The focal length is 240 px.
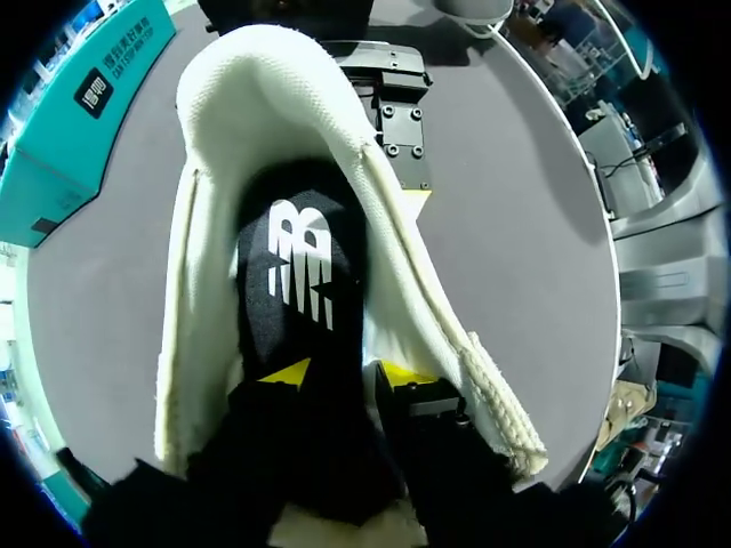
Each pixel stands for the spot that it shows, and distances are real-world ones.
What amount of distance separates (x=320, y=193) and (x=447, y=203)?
0.321 ft

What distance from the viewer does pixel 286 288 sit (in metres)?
0.112

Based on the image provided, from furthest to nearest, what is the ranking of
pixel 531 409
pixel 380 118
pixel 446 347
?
pixel 531 409, pixel 380 118, pixel 446 347

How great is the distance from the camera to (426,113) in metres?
0.171

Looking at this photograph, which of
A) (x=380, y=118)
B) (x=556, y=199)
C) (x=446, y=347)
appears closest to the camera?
(x=446, y=347)

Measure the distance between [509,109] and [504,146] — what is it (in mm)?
77

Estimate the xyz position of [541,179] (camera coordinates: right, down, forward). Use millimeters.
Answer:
(188, -95, 179)

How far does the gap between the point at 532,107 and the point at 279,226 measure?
1.126 ft

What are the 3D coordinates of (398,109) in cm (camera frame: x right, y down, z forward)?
(1.9, -7.8, 9.4)

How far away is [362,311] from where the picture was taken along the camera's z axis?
11.3 centimetres

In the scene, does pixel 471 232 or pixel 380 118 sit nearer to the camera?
pixel 380 118

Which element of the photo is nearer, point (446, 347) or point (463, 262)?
point (446, 347)

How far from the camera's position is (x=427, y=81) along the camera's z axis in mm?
87

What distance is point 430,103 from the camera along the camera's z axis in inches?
6.80

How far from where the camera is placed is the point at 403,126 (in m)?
0.096

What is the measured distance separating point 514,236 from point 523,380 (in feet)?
0.401

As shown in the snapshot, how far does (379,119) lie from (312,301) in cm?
9.2

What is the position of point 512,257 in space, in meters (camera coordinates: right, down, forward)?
(0.123, -0.013, 0.164)

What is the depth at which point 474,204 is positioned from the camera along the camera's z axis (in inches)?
6.48

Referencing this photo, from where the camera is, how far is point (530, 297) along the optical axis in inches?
6.39

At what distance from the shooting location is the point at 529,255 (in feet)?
0.545

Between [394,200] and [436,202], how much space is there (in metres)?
0.113

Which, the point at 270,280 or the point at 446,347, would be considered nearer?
the point at 446,347
